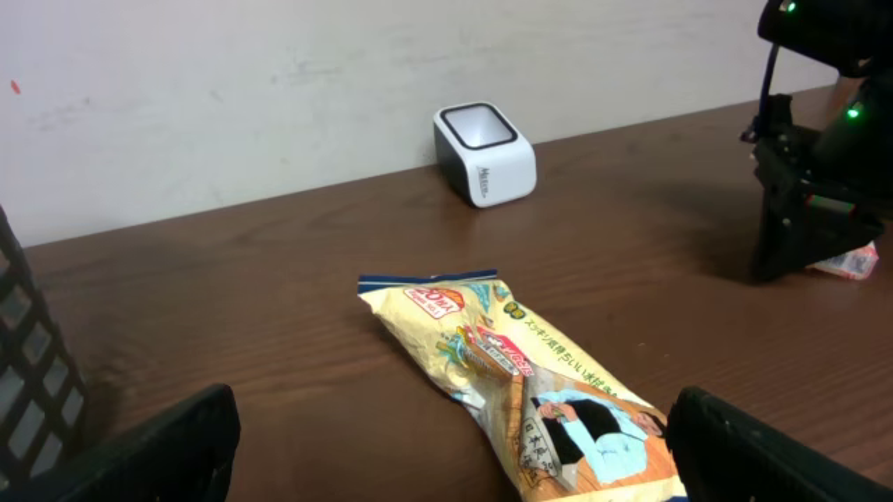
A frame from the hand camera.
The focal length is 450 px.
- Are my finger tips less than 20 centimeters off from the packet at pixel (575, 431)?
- Yep
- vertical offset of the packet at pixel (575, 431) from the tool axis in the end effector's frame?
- Down: 9.0 centimeters
